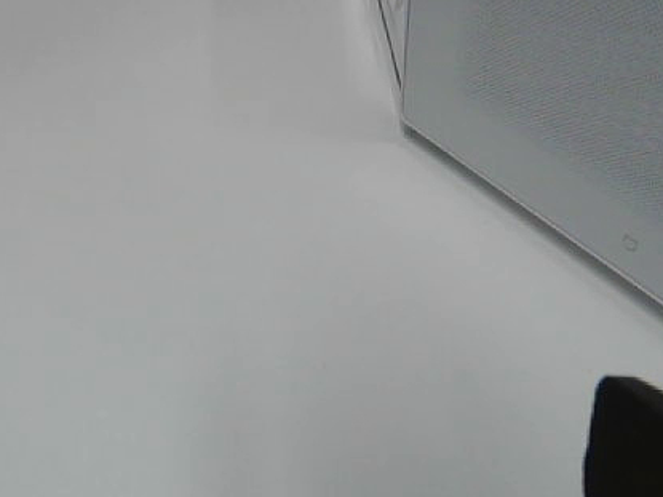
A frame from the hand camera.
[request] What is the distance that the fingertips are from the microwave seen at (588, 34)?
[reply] 12.0 inches
